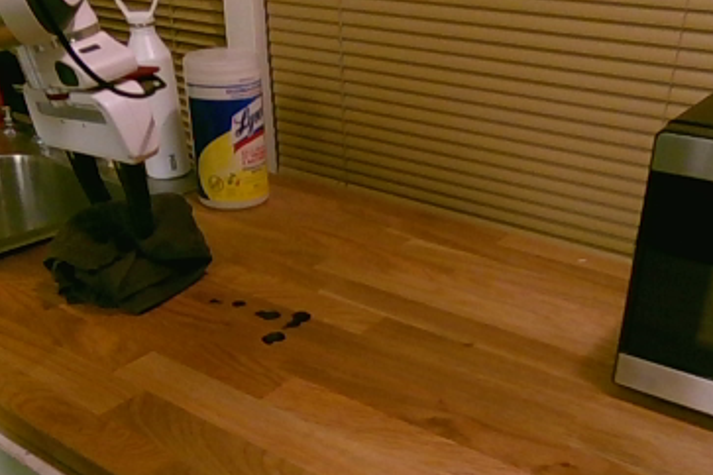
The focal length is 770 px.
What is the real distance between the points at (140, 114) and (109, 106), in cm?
3.2
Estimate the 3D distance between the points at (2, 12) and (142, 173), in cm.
21.1
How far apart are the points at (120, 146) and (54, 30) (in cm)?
12.3
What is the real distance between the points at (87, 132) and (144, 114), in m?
0.079
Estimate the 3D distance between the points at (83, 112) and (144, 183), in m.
0.090
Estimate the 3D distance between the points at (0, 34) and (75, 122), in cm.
15.2
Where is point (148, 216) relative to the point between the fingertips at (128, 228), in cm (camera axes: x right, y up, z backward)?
3.6, 0.6, 4.4
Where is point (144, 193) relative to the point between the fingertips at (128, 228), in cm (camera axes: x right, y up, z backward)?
3.7, 2.8, 6.0
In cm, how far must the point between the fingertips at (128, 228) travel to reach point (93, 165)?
8.0
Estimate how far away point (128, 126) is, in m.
0.757
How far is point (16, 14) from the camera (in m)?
0.647
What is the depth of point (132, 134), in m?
0.762
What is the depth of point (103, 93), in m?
0.742
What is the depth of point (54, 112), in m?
0.838
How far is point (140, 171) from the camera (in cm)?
82.1
